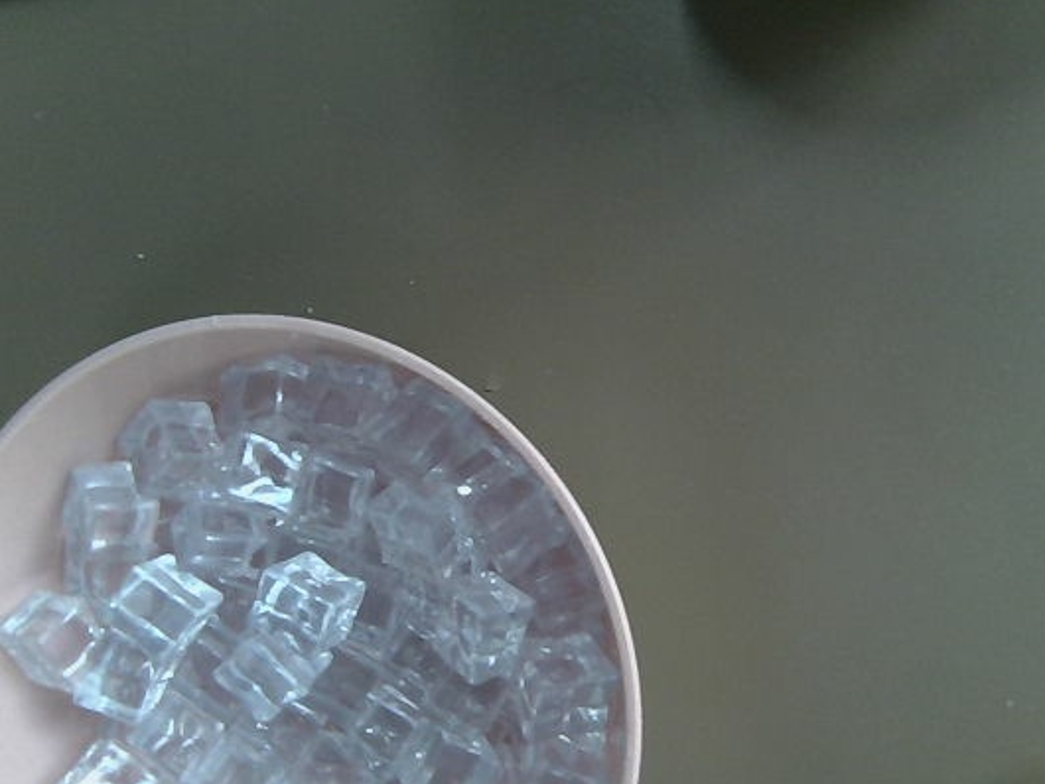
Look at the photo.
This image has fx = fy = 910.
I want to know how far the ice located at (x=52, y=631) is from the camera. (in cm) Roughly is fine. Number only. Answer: 27
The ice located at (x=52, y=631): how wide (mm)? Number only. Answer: 27
